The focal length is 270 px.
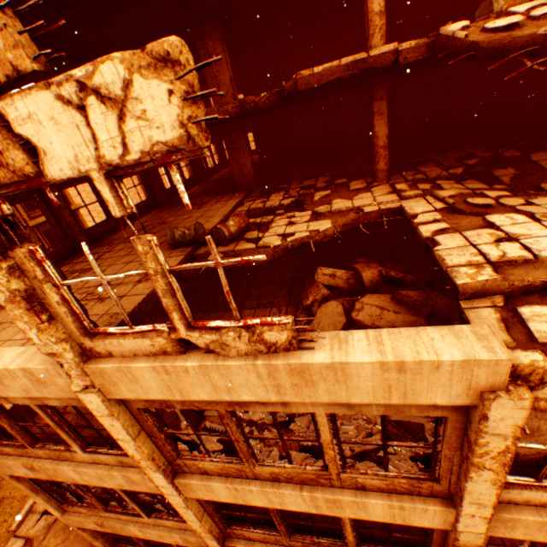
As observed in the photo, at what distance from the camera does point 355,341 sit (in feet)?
9.59

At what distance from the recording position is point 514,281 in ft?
11.6

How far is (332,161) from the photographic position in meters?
13.4

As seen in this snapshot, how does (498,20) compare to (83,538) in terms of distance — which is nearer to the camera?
(498,20)

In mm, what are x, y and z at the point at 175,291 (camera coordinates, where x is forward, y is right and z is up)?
(2924, -1046, -187)

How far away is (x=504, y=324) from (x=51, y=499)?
11.4 metres

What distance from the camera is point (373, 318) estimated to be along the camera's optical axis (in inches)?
243

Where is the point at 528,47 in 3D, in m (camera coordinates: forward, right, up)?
(3.89, 3.63, 3.21)

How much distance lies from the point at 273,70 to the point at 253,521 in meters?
17.9

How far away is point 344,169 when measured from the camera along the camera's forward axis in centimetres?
1121

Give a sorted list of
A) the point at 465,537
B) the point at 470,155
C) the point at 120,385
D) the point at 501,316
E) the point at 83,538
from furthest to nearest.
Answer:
the point at 83,538, the point at 470,155, the point at 465,537, the point at 120,385, the point at 501,316

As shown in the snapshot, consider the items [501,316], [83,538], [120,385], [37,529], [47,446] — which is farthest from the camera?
[37,529]

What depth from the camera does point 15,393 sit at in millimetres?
4395

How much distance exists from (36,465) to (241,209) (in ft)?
27.5

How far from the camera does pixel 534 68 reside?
3.52m

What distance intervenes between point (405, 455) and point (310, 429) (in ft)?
5.46

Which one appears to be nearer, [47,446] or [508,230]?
[508,230]

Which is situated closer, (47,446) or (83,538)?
(47,446)

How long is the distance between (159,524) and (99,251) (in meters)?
7.74

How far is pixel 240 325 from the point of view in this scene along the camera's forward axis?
3.00m

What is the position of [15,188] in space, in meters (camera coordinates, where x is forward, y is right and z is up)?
(2.63, -2.48, 0.82)

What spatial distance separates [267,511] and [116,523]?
162 inches

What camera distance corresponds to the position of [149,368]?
134 inches
